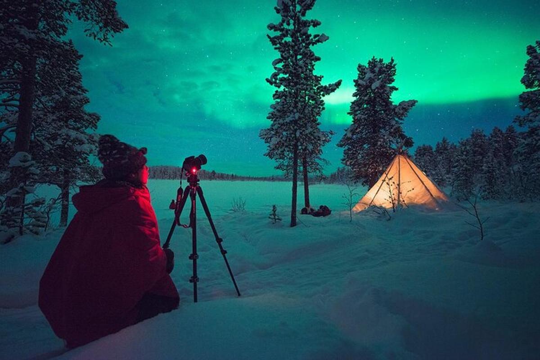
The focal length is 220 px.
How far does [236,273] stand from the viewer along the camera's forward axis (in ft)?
17.6

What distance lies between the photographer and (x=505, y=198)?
18.2m

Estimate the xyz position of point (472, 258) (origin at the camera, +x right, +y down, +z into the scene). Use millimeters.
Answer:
(3431, 1329, 3719)

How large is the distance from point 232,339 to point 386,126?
18533mm

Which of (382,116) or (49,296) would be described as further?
(382,116)

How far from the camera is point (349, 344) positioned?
1904 mm

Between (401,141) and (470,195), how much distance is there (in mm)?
15624

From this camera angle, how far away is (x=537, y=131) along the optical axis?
14.0 metres

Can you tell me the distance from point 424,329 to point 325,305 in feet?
3.52

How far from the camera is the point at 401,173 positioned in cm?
1304

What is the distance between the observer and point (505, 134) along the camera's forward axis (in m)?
42.5

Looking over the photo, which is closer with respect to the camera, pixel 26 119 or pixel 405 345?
pixel 405 345

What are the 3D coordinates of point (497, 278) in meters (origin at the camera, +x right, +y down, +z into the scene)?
(2.83, 1.23, 2.74)

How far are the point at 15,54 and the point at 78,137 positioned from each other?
4.76m

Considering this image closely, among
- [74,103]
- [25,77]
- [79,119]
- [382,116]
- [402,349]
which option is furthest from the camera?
[382,116]

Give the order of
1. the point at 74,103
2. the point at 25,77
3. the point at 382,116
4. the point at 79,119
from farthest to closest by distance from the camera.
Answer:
the point at 382,116 → the point at 79,119 → the point at 74,103 → the point at 25,77

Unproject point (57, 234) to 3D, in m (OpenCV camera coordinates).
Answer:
(-5.79, 1.49, 5.99)

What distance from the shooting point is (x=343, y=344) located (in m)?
1.89

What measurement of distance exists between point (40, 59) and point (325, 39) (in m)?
11.0

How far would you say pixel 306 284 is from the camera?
4.11 metres

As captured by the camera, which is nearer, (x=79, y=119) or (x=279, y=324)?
(x=279, y=324)

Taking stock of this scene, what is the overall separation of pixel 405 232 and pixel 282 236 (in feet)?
13.7

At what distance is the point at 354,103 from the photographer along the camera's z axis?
1794cm
